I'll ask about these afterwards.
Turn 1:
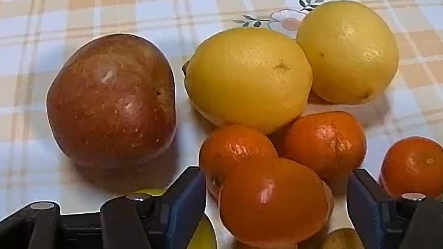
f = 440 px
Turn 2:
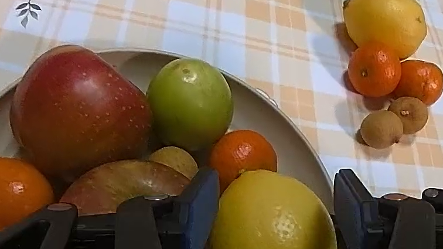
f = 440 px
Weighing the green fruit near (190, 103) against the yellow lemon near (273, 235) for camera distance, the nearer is the yellow lemon.
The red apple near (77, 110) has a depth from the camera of 165 mm.
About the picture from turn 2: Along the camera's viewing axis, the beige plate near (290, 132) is 240 mm out.
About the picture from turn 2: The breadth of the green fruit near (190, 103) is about 45 mm.
